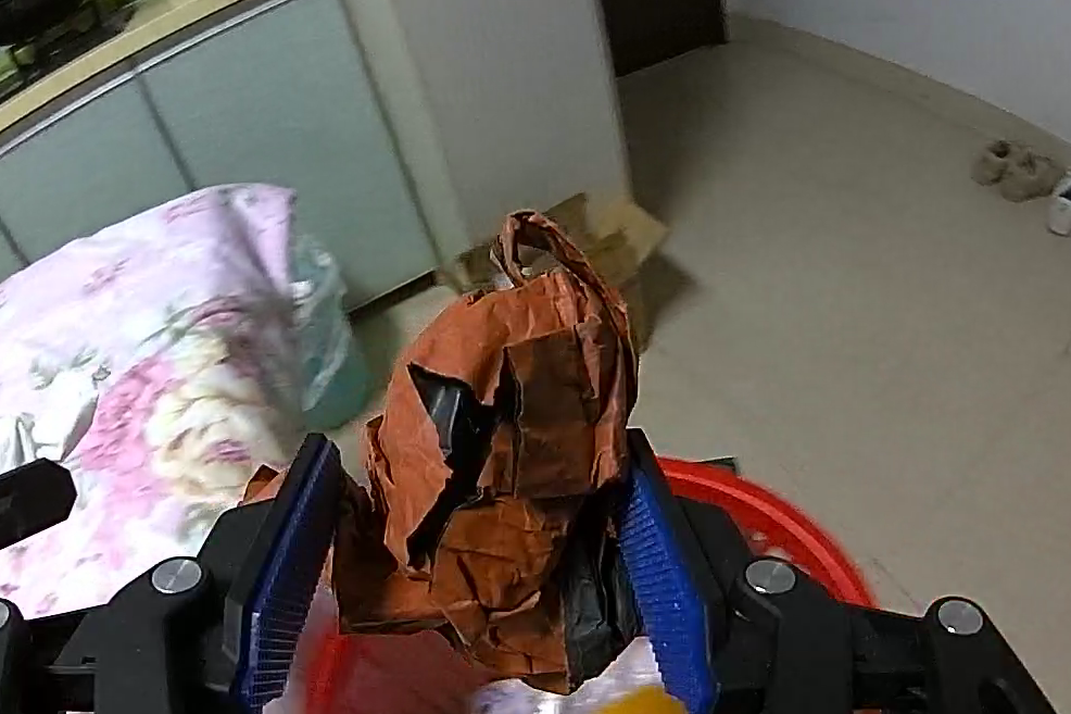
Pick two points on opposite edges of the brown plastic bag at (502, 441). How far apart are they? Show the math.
True size ≈ 4.1 cm
Edge pixels: (384, 411), (622, 472)
Size in the image = √((622 - 384)² + (472 - 411)²) = 246 px
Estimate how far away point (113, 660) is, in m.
0.058
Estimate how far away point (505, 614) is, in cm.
10.4
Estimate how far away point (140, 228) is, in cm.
53.1
